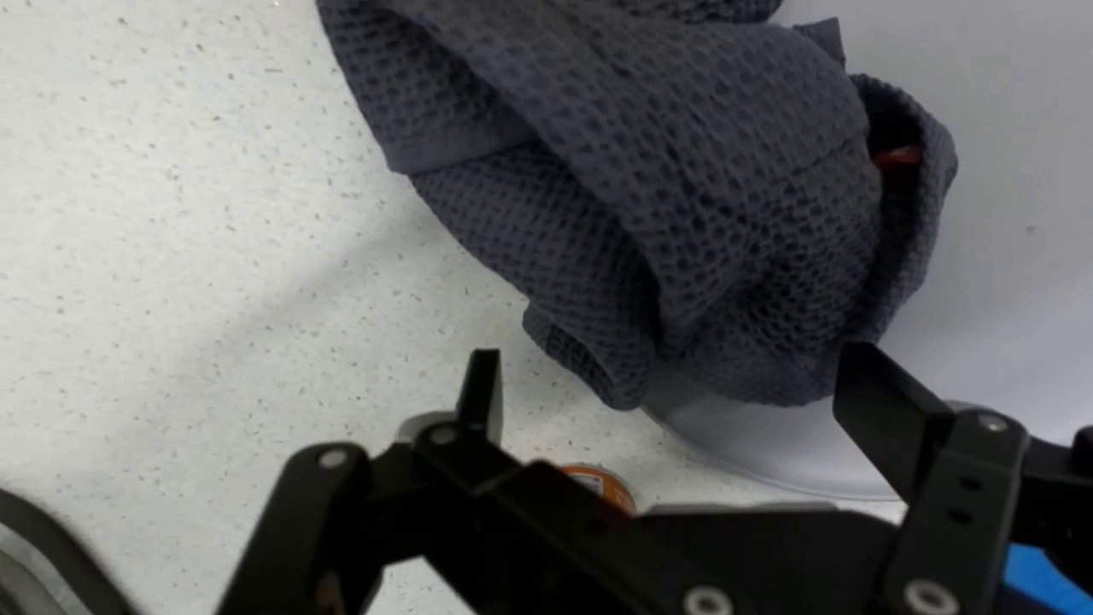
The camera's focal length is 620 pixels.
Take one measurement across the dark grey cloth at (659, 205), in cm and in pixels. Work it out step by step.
Physical size ≈ 14.5 cm
Edges: (428, 205), (943, 205)
Size in pixels = 943 − 428 = 515 px
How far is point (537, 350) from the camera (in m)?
0.269
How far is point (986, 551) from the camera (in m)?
0.075
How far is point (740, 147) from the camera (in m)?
0.140
